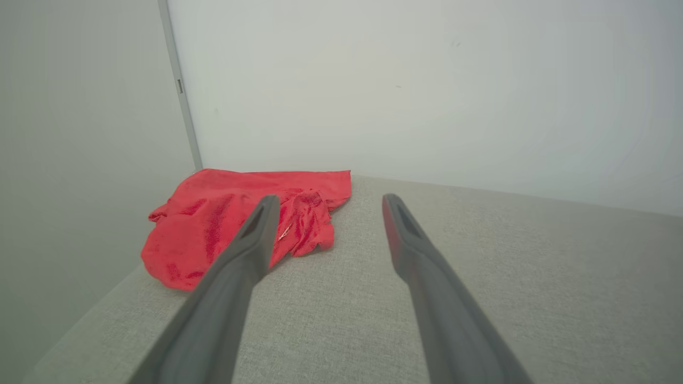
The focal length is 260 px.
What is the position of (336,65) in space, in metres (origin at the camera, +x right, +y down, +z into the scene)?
(-0.005, -0.286, 0.628)

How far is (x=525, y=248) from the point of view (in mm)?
321

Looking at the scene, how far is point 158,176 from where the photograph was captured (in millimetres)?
732

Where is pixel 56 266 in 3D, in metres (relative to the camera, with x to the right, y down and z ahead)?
(-0.592, 0.174, 0.514)

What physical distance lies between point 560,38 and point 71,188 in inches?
41.10

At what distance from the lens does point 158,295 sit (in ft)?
0.914

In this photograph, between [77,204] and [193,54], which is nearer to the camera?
[77,204]

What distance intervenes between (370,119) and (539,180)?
0.430 meters

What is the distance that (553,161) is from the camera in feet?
1.907

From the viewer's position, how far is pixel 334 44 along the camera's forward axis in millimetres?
610

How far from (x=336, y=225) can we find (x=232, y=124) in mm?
572

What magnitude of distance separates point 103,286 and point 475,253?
827mm

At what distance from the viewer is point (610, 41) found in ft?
1.535

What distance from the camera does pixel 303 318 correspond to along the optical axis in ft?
0.808

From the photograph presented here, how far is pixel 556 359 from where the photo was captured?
0.205m

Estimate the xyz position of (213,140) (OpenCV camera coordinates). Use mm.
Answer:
(-399, -141, 827)

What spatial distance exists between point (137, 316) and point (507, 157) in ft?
2.369

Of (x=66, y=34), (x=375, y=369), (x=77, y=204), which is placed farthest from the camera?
(x=77, y=204)

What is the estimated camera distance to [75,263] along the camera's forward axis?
551 millimetres

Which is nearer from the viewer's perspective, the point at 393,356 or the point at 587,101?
the point at 393,356

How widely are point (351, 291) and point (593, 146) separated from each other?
642 mm

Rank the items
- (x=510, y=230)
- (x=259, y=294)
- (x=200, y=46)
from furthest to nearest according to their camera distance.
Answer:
(x=200, y=46) → (x=510, y=230) → (x=259, y=294)

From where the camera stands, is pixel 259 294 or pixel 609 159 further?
pixel 609 159
